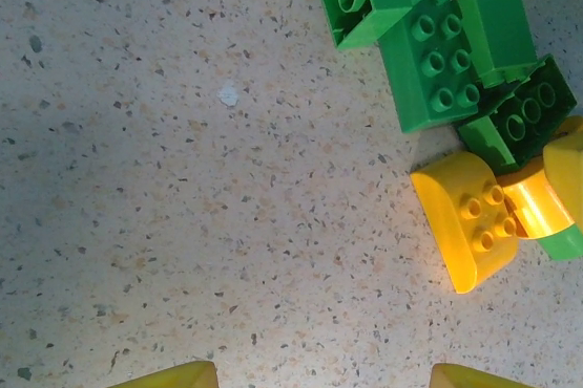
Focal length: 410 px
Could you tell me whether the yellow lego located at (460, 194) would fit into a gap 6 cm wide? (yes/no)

yes

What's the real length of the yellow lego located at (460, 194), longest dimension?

about 5.8 cm

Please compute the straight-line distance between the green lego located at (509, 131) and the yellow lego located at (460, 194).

about 5.0 cm

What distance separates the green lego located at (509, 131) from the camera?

about 20.1 cm

